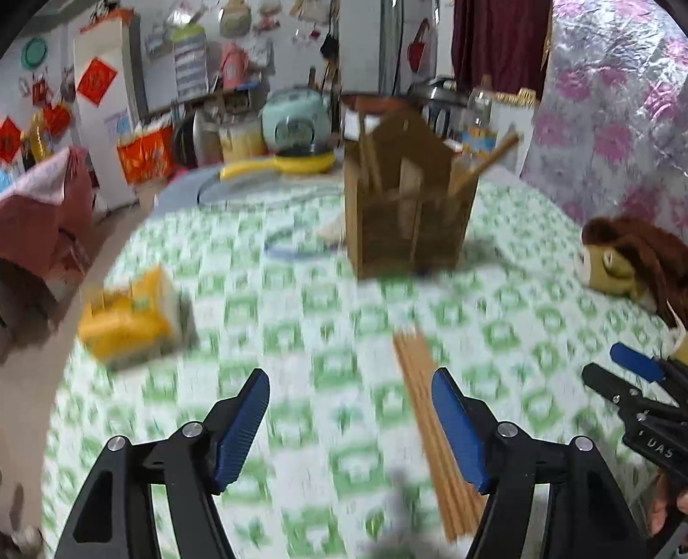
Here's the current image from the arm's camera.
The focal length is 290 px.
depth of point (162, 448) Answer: Approx. 0.063 m.
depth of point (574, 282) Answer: Approx. 0.346 m.
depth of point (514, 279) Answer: Approx. 0.351 m.
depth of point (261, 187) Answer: Approx. 0.590 m.
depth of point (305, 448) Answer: Approx. 0.202 m.
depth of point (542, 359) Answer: Approx. 0.252 m.
